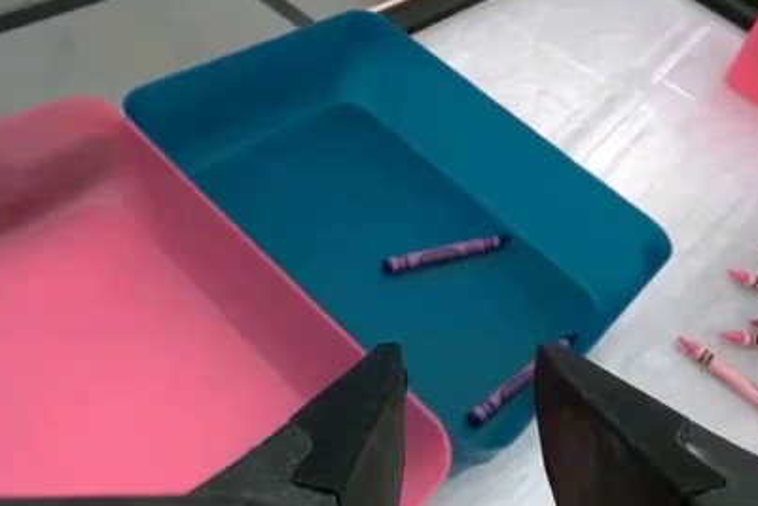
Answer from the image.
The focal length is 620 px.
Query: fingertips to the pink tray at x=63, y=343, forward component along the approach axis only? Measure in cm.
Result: 16.1 cm.
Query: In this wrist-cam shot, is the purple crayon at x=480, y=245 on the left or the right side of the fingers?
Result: Right.
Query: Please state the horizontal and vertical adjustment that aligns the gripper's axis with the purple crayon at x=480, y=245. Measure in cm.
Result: Right: 3.3 cm, down: 6.4 cm.
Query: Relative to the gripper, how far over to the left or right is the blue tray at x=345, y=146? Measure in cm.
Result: Left: 5.7 cm.
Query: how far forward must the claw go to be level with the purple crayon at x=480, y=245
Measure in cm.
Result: 28.0 cm.
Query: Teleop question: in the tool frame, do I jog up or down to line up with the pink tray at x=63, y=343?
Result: Down.
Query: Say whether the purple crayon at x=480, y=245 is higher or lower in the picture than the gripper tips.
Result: Higher.
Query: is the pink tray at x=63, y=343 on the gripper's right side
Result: No.
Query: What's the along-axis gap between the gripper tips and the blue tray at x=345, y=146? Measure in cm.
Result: 32.9 cm.
